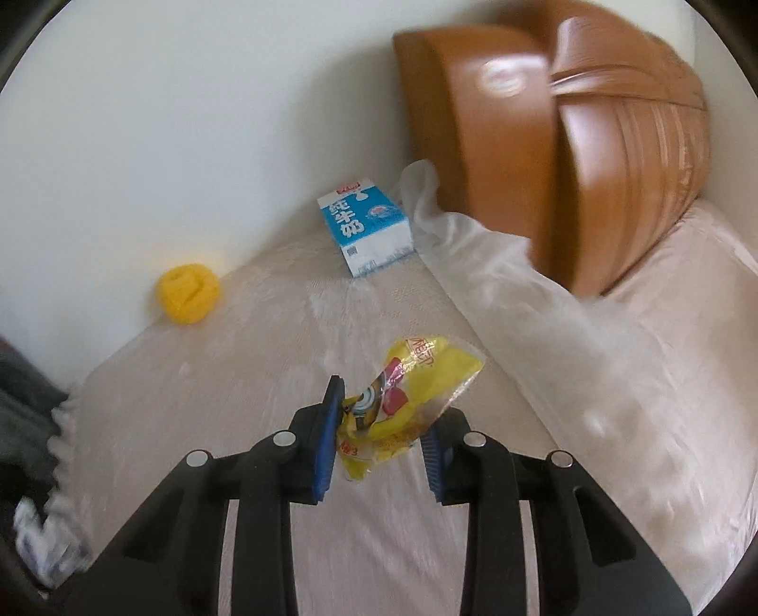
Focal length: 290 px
**Does moving the yellow ball rightward, as the camera sees it, eat into the gap between it and the yellow snack wrapper?**
yes

**Suppose the lens is sharp at the distance of the yellow ball. Is the yellow snack wrapper blurry from being behind the focus or in front of the focus?**
in front of the focus

**Viewed upside down, would the yellow ball look lower in the photo than the yellow snack wrapper?**
yes

**From the point of view of a person staring straight into this camera, is the yellow ball toward their right or left?**
right

**If you convert top-origin pixel y to y-up coordinates using y' = height - y, which has the smaller y', the yellow ball or the yellow snack wrapper?**
the yellow snack wrapper

**Dragging both straight at the camera, does the yellow ball reach it after the yellow snack wrapper?**
yes

